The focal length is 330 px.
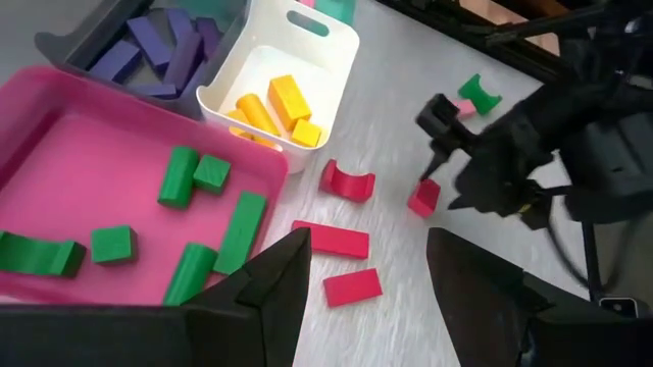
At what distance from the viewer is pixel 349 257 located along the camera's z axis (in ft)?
1.250

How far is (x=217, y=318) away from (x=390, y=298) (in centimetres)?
36.5

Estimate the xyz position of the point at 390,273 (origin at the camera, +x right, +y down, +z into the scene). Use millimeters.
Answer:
(73, 104, 394)

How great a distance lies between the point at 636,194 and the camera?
0.225 m

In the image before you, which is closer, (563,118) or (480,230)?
(563,118)

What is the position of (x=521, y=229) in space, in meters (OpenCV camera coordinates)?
(0.282, 0.063, 0.481)

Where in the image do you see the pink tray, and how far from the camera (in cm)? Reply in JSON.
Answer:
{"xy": [61, 133], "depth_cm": 33.7}

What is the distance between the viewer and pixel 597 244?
0.514 metres

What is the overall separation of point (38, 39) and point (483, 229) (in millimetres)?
538

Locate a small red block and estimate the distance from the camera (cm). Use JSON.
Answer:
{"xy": [423, 197], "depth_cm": 41.9}

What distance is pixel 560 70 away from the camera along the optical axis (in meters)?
0.642

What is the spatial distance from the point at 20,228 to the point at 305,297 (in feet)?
1.109

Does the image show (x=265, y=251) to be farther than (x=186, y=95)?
No

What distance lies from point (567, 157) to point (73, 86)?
44.4 centimetres

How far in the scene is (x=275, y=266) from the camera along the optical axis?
0.251 ft

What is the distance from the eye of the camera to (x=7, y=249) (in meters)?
0.273

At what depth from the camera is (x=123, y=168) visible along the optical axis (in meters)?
0.344

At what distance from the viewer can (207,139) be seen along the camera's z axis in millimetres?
331

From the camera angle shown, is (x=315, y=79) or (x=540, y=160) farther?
(x=315, y=79)
